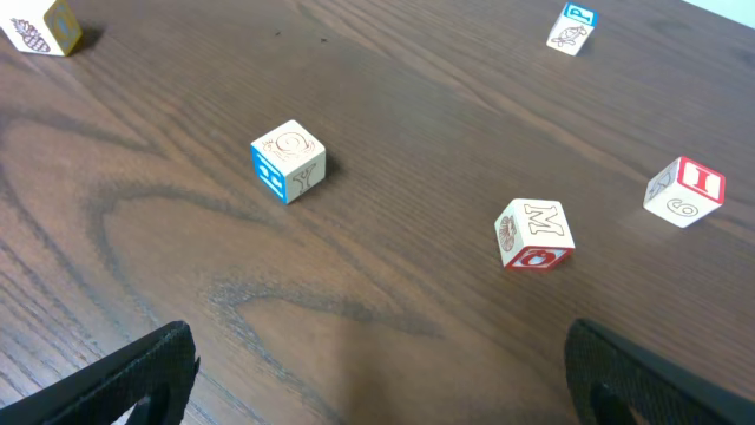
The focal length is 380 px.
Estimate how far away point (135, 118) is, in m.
0.246
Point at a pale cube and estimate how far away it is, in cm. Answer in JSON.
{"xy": [287, 151], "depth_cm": 21.0}
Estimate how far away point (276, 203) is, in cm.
22.6
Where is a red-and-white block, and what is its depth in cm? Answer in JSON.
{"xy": [536, 242], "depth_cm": 20.1}
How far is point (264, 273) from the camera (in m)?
0.202
